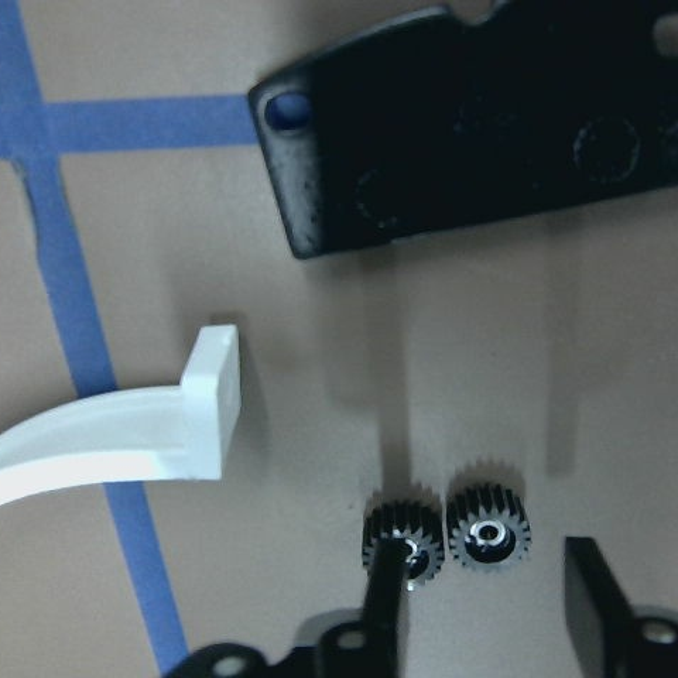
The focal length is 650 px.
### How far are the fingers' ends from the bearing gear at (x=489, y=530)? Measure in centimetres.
1.8 centimetres

